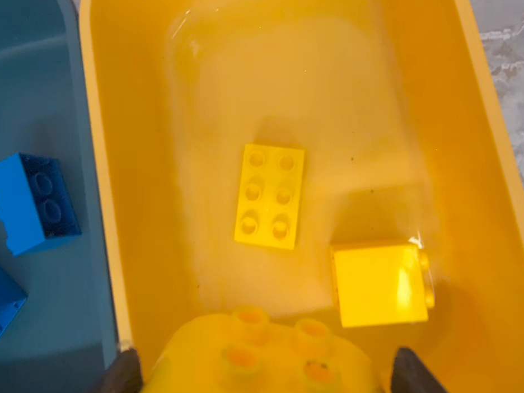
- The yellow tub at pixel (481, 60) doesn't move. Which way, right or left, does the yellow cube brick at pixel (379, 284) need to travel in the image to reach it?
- Right.
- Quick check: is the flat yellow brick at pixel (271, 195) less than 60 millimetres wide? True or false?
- True.
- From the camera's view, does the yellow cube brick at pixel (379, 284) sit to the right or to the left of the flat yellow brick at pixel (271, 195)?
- Right.
